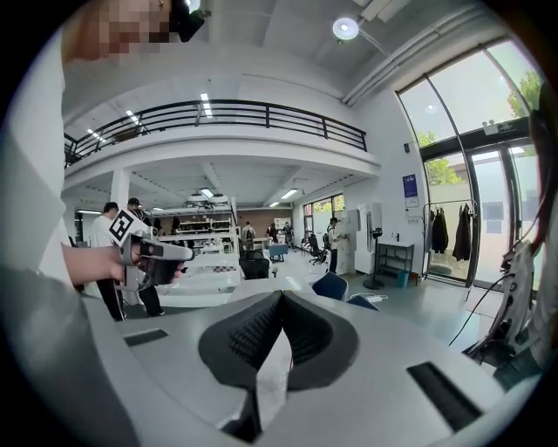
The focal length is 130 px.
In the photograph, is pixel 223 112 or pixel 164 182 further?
pixel 164 182

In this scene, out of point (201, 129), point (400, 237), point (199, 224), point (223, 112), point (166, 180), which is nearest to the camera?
point (201, 129)

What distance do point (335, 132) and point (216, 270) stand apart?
184.66 inches

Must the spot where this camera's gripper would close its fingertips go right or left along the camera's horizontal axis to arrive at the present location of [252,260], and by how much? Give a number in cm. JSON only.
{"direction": "left", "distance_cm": 48.7}

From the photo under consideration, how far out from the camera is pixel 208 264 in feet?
6.341

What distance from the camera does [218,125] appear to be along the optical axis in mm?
2081

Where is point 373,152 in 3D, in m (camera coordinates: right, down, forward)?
(2.672, -2.097, 3.036)

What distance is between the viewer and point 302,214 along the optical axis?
591.8 centimetres

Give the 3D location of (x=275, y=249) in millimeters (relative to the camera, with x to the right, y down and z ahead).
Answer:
(-243, 1015, 5428)

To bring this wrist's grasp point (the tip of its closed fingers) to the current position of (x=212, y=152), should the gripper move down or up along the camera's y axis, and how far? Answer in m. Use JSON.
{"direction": "up", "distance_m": 1.263}

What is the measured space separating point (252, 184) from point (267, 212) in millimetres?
1739

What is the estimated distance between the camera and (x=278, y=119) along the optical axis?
7.981 feet

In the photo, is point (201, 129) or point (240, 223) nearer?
point (201, 129)

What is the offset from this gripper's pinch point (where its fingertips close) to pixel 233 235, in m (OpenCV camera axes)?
(-0.777, 0.115, 1.974)

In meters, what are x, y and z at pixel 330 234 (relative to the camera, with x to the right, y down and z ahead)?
(1.456, 0.273, 3.675)

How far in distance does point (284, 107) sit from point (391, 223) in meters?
3.795

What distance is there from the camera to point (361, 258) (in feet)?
10.385

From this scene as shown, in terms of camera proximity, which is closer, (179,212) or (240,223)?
(179,212)

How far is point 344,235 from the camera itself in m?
3.923

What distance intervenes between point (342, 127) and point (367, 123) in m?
1.030

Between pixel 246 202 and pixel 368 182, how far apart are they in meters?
4.624

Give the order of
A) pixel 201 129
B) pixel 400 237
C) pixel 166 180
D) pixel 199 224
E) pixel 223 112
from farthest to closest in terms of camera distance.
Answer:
1. pixel 199 224
2. pixel 166 180
3. pixel 400 237
4. pixel 223 112
5. pixel 201 129

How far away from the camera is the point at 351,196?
13.381ft

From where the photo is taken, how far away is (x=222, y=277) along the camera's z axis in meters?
2.443

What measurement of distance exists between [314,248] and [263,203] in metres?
2.864

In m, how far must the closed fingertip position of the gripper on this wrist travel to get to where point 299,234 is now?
5.967

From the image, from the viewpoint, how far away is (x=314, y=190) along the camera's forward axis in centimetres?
573.8
